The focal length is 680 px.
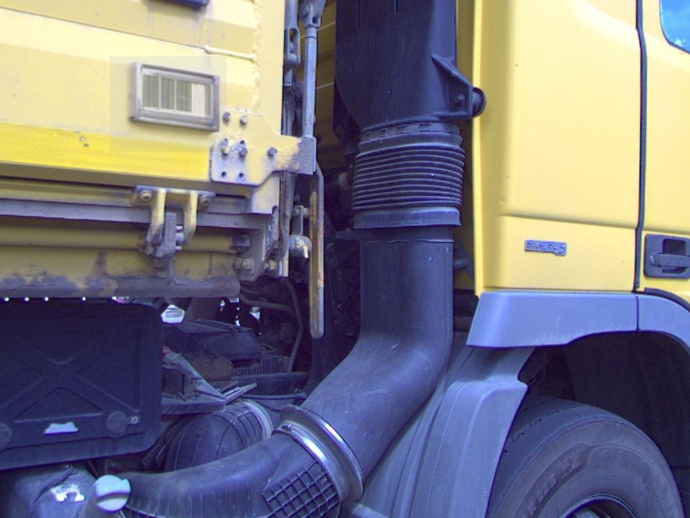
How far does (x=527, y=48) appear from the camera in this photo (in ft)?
4.94

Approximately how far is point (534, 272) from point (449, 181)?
0.28 meters

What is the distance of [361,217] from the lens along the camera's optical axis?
1695mm

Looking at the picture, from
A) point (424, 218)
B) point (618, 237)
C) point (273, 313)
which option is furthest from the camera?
point (273, 313)

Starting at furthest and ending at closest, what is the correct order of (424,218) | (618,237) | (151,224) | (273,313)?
(273,313)
(618,237)
(424,218)
(151,224)

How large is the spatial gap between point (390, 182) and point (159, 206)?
64cm

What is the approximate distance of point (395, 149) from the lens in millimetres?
1644

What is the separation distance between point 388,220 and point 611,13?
724 mm

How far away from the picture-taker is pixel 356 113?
78.6 inches

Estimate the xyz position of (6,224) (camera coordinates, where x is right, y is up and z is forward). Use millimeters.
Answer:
(-515, 49, 980)

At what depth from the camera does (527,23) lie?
4.97ft

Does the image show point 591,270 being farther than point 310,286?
No

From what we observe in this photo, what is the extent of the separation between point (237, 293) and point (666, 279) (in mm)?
1520

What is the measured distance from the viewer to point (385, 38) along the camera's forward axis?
1770mm

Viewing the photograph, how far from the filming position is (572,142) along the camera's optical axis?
1.67 m

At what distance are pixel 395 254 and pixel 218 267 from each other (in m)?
1.39

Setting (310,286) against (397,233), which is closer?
(397,233)

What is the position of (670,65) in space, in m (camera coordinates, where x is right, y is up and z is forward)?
(0.92, 0.54, 2.13)

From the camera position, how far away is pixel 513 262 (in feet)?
5.51

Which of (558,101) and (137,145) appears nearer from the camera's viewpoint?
(137,145)

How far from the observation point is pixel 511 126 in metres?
1.55

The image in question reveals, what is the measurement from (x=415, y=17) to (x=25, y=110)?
1.07m

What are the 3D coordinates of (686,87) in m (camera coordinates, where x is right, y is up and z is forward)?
(0.99, 0.49, 2.18)
